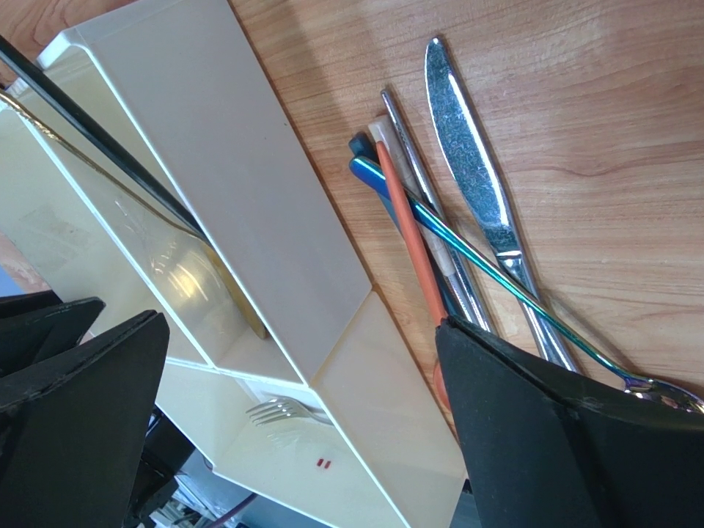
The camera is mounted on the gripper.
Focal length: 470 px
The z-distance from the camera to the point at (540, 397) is 0.09 metres.
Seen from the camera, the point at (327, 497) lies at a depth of 0.33 metres.
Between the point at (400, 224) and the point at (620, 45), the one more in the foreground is the point at (620, 45).
